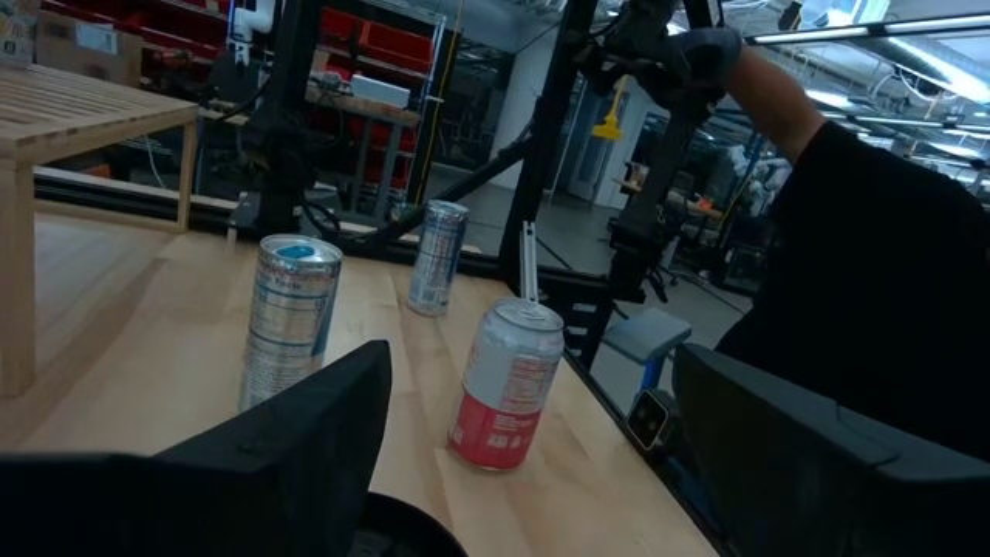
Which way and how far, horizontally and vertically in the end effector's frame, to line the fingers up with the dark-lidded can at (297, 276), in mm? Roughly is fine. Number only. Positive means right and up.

-137, -48

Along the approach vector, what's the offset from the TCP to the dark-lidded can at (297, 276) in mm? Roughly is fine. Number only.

201

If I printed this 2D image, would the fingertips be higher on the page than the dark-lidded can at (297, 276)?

no

